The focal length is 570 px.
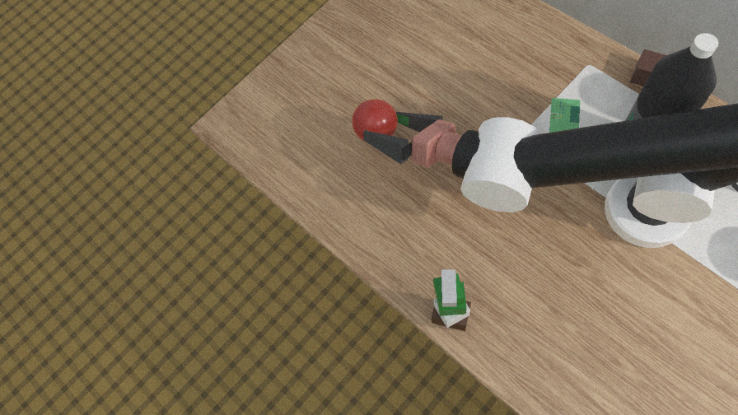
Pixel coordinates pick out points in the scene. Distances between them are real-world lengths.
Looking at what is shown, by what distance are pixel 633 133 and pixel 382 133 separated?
1.372 feet

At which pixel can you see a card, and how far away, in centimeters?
(564, 114), 110.4 centimeters

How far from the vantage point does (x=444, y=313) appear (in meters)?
0.88

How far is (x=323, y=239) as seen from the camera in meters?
1.07

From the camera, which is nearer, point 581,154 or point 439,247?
point 581,154

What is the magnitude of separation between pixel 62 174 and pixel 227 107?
47.99 inches

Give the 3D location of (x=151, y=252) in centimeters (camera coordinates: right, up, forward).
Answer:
(-73.8, -15.2, 193.0)

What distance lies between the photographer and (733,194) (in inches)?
39.46

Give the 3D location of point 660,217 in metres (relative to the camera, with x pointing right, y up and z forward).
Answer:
(0.458, -0.016, 0.893)

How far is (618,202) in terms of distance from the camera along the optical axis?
3.236ft

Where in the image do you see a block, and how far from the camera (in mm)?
(449, 288), 808 mm

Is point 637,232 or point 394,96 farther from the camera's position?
point 394,96

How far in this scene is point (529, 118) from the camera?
1113 millimetres

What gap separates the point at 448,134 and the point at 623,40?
937mm

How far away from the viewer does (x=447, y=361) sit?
5.482ft

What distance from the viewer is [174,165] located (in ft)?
6.74

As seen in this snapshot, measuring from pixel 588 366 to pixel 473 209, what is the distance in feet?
1.08

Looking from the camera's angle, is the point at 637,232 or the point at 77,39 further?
the point at 77,39

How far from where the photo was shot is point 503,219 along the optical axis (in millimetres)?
1038
